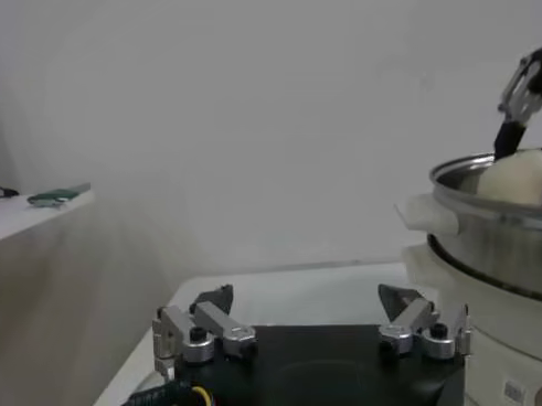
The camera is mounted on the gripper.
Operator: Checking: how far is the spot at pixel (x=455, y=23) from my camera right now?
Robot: The camera is 57.5 cm from the spot at pixel (x=455, y=23).
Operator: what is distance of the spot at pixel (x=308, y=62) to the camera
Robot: The camera is 61.9 cm from the spot at pixel (x=308, y=62).
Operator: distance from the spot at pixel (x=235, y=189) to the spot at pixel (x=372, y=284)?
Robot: Around 30.3 cm.
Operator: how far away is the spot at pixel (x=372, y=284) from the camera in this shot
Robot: Estimated at 61.7 cm.
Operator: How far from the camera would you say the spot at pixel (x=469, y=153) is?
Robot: Looks like 62.7 cm.
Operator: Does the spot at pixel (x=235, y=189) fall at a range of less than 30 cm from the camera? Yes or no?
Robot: no
